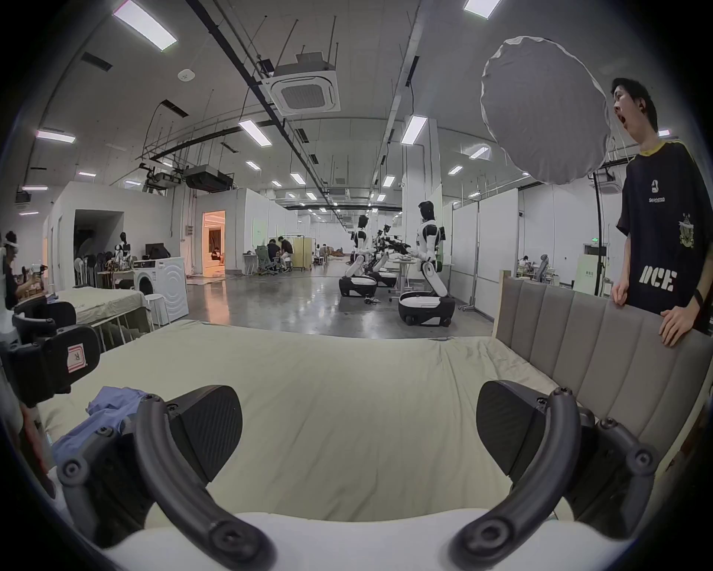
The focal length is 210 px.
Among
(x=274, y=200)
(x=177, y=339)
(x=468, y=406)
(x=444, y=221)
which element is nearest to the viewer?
(x=468, y=406)

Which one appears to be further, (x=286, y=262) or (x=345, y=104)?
(x=286, y=262)

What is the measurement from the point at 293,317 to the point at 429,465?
2.755 metres

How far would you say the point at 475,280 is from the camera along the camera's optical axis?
10.222ft

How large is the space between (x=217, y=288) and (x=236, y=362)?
4.912 meters

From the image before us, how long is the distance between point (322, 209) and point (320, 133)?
2957 millimetres

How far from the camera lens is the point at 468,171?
764.9 centimetres

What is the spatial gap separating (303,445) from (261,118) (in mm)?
6176

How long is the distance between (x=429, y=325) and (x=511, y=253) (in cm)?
139.2

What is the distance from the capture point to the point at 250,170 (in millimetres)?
7391

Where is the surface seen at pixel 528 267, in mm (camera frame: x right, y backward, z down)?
(7548, -7260, -787)

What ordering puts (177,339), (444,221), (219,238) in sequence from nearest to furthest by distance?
(177,339), (444,221), (219,238)

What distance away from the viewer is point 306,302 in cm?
374.6

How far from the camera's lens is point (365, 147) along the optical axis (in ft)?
22.582

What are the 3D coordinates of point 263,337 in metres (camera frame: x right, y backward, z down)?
(-0.473, -0.992, 0.264)

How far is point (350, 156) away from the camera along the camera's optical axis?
764.3 centimetres

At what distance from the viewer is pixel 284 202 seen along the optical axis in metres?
7.832

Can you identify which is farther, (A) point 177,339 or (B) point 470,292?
(B) point 470,292

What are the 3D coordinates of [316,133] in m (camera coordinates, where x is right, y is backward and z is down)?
(-1.389, -6.123, -5.346)

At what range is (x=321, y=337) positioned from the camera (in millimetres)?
1049

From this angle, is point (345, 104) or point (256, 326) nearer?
point (256, 326)

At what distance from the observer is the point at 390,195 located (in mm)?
7965

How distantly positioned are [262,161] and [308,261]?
4777 mm
